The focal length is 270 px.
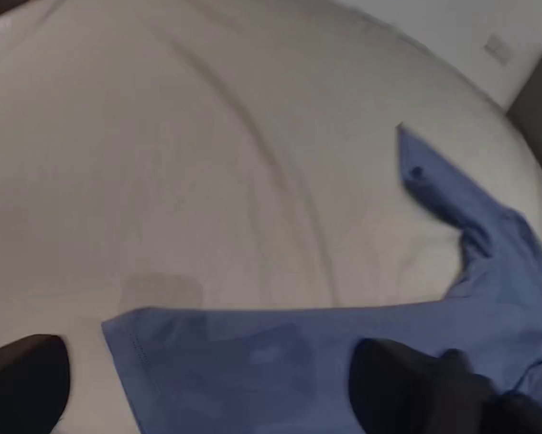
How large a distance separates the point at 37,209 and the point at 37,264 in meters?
0.04

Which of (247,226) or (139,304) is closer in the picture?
(139,304)

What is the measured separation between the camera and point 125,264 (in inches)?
5.70

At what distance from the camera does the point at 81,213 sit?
0.488 ft

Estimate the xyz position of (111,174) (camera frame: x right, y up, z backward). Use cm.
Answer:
(-11.3, 3.1, -16.9)

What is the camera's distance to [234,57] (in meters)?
0.29

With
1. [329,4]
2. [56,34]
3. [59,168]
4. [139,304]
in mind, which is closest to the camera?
[139,304]

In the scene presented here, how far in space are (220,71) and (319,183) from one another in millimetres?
168

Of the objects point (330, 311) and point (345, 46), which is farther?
point (345, 46)

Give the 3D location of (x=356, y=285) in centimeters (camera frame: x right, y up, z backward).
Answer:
(6.3, -4.9, -18.9)

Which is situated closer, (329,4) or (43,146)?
(43,146)

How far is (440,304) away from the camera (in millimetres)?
209

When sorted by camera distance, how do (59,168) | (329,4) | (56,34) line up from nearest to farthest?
(59,168) → (56,34) → (329,4)

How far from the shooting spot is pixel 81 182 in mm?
159

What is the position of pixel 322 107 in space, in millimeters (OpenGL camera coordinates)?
(62, 121, -290)

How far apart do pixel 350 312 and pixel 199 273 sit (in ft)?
0.34

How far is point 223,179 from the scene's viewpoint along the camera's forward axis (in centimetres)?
19.8

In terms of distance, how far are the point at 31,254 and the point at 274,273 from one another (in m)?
0.16

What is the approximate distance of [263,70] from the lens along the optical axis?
11.64 inches

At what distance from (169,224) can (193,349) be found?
0.08m

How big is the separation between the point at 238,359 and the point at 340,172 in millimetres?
176

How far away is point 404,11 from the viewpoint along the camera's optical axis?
0.91 m

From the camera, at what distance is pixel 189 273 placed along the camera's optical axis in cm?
15.6
